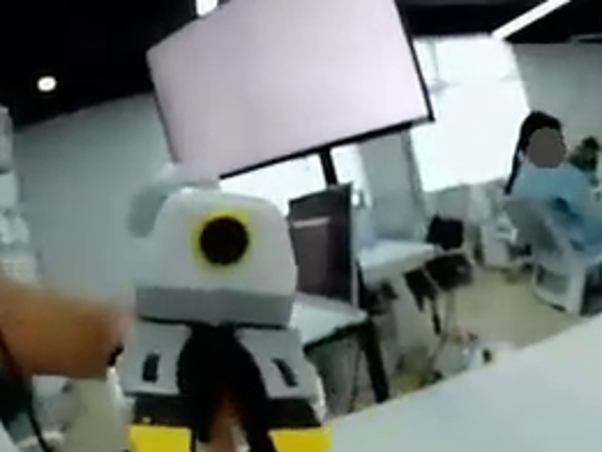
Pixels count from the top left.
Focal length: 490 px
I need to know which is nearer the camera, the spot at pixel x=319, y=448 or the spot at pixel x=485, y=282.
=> Comparing the spot at pixel x=319, y=448 with the spot at pixel x=485, y=282, the nearer to the camera is the spot at pixel x=319, y=448.
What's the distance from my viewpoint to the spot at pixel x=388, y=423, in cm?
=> Looking through the camera, the spot at pixel x=388, y=423 is about 65 cm away.
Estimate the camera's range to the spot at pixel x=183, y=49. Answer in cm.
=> The spot at pixel x=183, y=49 has a depth from the camera of 100 cm.
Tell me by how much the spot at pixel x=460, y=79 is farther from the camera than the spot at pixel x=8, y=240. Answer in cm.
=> The spot at pixel x=460, y=79 is more remote from the camera than the spot at pixel x=8, y=240 by 260 cm.
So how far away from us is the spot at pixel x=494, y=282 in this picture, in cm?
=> Seen from the camera, the spot at pixel x=494, y=282 lies at a depth of 436 cm.
